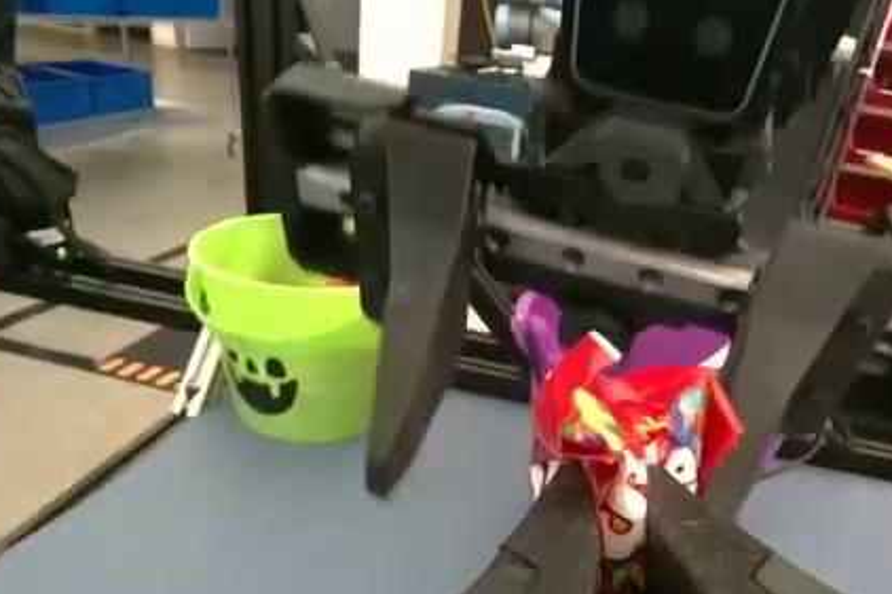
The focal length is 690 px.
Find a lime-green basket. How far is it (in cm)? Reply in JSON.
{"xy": [299, 339], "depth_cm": 39.5}
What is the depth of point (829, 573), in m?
0.409
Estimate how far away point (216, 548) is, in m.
0.359
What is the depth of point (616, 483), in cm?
9.2
